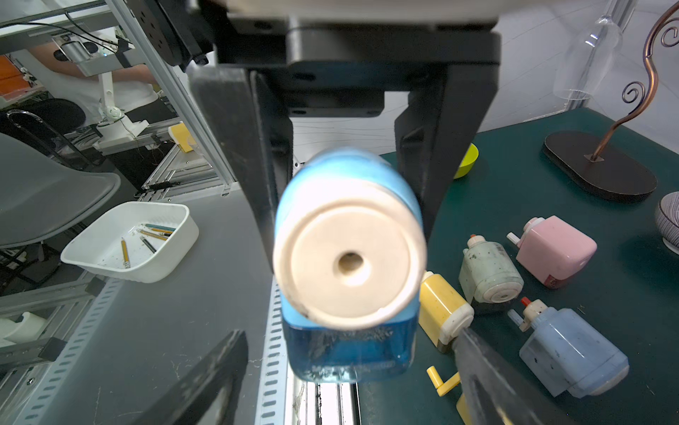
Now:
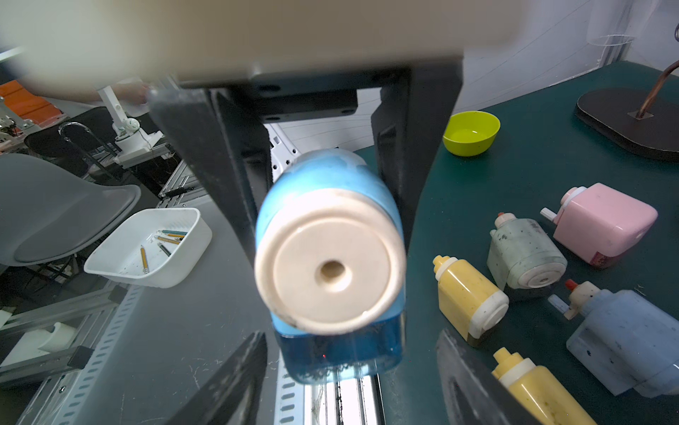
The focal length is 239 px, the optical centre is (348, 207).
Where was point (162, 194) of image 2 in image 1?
[146, 187]
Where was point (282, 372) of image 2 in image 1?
[265, 370]
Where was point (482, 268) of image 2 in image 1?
[453, 283]
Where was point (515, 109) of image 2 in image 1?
[492, 140]
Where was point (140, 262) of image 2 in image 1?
[120, 255]
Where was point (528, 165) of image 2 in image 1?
[499, 192]
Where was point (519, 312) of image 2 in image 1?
[482, 323]
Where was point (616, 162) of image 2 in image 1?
[572, 197]
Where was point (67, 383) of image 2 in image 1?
[36, 375]
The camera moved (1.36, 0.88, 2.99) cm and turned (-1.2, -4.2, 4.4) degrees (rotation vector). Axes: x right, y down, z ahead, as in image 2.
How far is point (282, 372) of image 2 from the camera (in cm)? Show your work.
Same point in image 1: (265, 370)
Lens distortion: small, but non-square pixels can throw off triangulation
Estimated depth ≈ 32.5 cm
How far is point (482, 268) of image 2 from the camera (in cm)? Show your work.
Same point in image 1: (453, 283)
Lens distortion: small
Without the rotation = (453, 283) rotated by (1.2, 4.2, -4.4) degrees = (479, 271)
Shift in x = 479 − 482 = -3 px, too small to triangulate
Estimated depth ≈ 35.5 cm
